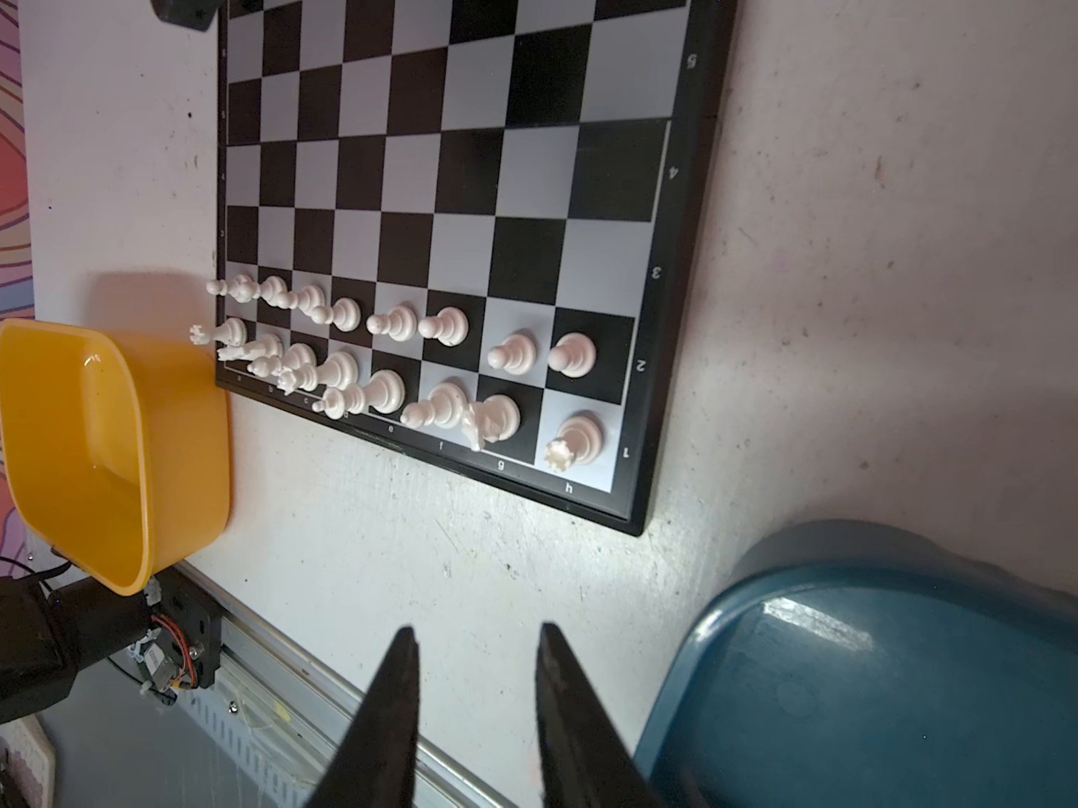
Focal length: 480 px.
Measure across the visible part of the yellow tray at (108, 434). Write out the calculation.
Real span ≈ 16.4 cm
Edge pixels: (113, 333), (113, 591)
Apparent span = 591 - 333 = 258 px
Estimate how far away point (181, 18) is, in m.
0.143
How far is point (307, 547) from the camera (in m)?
0.316
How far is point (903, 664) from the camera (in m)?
0.157
